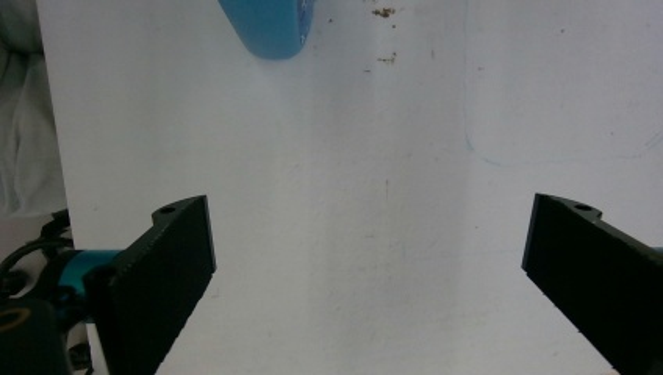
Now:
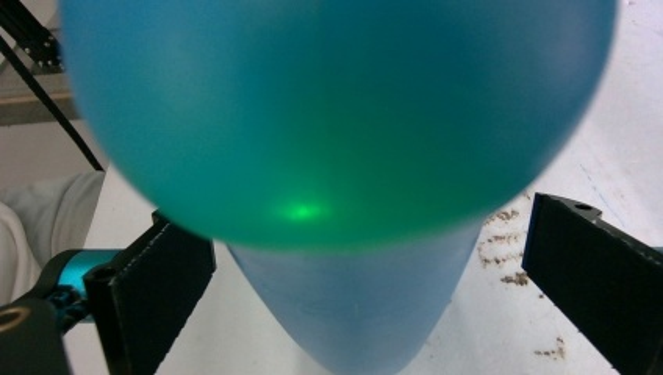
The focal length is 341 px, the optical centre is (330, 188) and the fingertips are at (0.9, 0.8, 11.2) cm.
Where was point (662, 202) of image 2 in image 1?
out of view
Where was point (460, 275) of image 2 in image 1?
[345, 3]
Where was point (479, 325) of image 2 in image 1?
[349, 40]
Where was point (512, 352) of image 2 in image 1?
[364, 57]
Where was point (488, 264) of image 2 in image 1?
[367, 0]
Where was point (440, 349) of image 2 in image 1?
[322, 51]
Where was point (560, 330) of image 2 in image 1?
[397, 48]
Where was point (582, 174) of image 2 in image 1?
out of view
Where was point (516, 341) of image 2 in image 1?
[369, 51]
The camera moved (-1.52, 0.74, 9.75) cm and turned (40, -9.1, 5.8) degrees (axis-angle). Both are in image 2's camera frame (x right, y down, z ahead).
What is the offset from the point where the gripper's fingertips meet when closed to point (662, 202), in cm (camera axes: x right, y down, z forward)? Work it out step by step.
Same point in image 1: out of view, so can't triangulate
Depth by eye ~ 18.2 cm
Right of the camera ~ 17.9 cm
Down from the camera ~ 0.8 cm
Offset = (right, down, depth) - fingertips = (17.9, 0.8, 18.2) - (0.9, 0.8, 11.2) = (17.0, 0.0, 7.0) cm
Between the fingers? no
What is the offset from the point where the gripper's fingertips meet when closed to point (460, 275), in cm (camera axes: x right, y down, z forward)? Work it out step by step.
Same point in image 1: (345, 3)
Lens distortion: small
With the camera's turn undone = (345, 3) rotated by (-40, 9.1, -5.8) degrees = (392, 254)
Parallax in x = 392 - 460 = -68 px
Pixels from centre = 392 - 330 = 62 px
Depth = (focal length * move right - pixels from centre * move ahead) / parallax = (341 * (-1.52) - 62 * 9.75) / (-68) = (-518.32 - 604.5) / (-68) = -1122.82 / (-68) = 16.5 cm
Right of the camera = (x - centre x) * depth / focal length = (460 - 330) * 16.5 / 341 = 6.3 cm
Down from the camera = (y - centre y) * depth / focal length = (275 - 188) * 16.5 / 341 = 4.2 cm
Offset = (right, down, depth) - fingertips = (6.3, 4.2, 16.5) - (0.9, 0.8, 11.2) = (5.4, 3.4, 5.3) cm
Between the fingers? no
